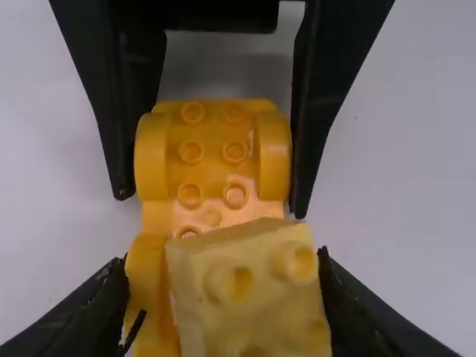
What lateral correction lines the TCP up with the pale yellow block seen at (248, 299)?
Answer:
Right: 8 millimetres
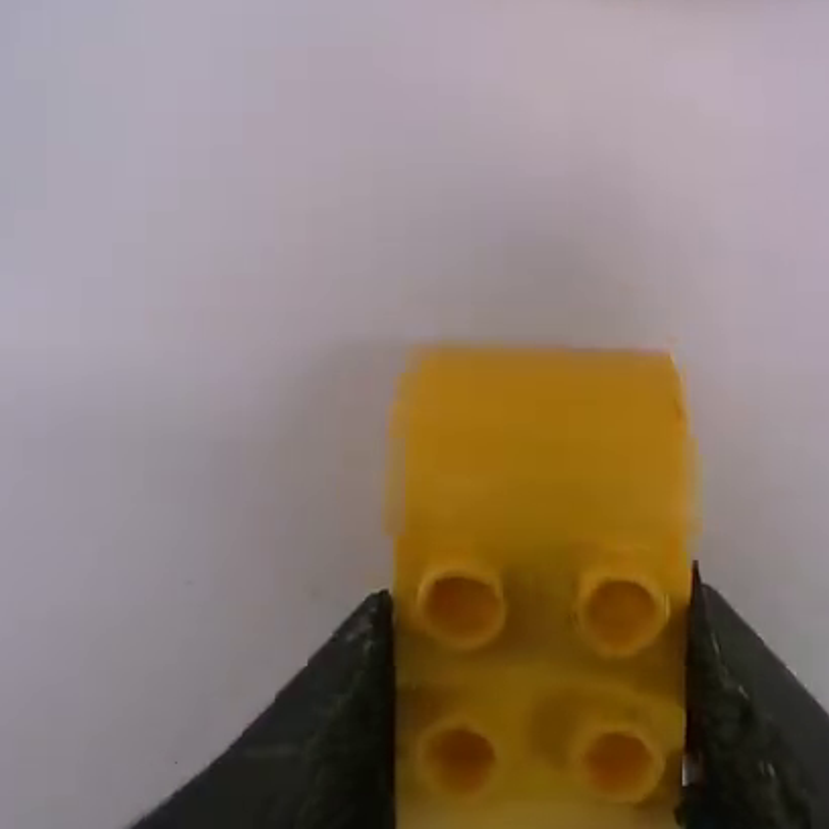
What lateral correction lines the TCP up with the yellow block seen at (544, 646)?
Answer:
Right: 2 millimetres
